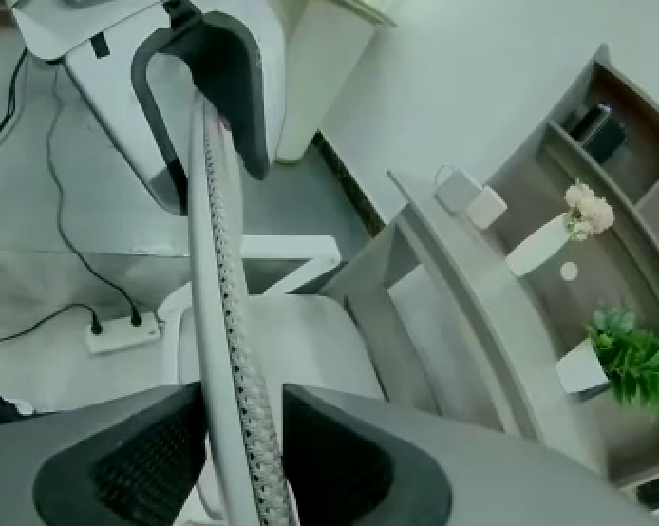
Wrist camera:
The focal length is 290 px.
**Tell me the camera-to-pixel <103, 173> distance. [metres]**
0.674 metres

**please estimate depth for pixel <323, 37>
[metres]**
0.913 metres

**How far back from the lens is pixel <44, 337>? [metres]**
0.540 metres

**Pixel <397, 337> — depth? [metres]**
0.969 metres

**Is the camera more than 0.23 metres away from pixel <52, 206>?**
yep

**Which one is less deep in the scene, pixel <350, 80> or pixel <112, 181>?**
pixel <112, 181>

